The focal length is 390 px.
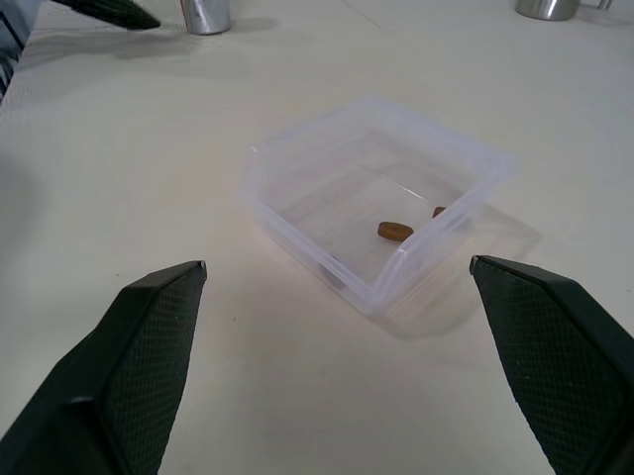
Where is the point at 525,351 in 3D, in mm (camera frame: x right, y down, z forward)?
(44, 24, 79)

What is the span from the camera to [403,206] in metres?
0.244

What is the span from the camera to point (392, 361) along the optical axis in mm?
165

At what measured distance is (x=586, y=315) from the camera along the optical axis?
67 mm

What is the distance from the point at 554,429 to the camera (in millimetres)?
69

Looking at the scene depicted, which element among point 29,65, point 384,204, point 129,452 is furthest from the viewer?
point 29,65

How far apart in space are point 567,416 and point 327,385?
0.101 m

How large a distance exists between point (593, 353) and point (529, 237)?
17.9 cm

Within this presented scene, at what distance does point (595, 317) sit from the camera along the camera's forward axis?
2.61 inches

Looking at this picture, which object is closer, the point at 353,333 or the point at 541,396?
the point at 541,396

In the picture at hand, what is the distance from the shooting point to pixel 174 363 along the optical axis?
79mm

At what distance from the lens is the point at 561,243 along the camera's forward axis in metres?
0.217

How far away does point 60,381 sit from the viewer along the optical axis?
58mm

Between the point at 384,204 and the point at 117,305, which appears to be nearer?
the point at 117,305

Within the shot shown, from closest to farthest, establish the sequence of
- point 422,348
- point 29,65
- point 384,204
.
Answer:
point 422,348 < point 384,204 < point 29,65

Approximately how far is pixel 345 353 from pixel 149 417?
0.368ft

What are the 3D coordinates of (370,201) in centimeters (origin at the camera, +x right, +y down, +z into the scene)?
(3.8, -2.2, 24.7)

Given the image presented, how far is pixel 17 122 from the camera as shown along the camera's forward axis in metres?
0.313

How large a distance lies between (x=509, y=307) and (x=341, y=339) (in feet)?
0.322

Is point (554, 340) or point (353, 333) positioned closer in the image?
point (554, 340)

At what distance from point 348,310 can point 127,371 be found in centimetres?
13.4

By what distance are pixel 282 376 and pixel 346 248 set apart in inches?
3.33

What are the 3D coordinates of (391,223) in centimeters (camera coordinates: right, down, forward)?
(4.7, -0.8, 22.3)
